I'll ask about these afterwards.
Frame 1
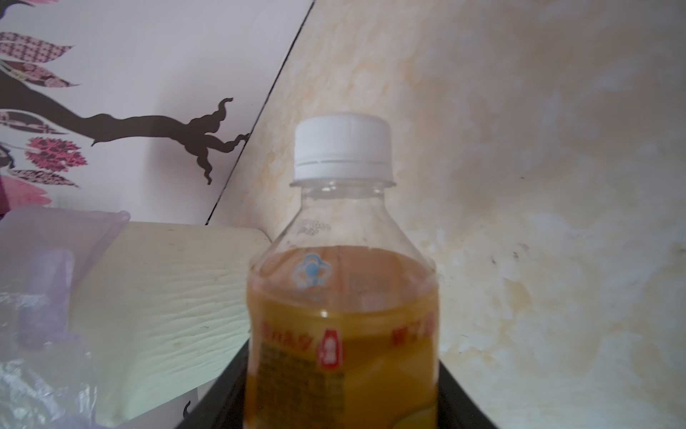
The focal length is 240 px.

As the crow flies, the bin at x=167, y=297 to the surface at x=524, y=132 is 386 mm.
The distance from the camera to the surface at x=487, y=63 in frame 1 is 195 mm.
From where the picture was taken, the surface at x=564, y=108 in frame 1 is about 160 mm away.
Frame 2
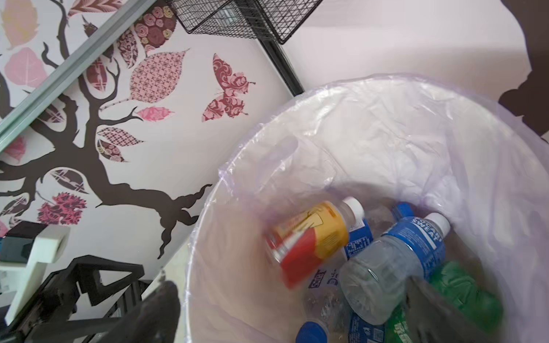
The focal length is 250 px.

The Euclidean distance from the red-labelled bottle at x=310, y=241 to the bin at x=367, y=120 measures 140 mm.
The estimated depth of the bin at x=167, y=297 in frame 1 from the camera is 286 mm.
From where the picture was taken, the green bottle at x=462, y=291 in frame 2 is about 246 mm away.
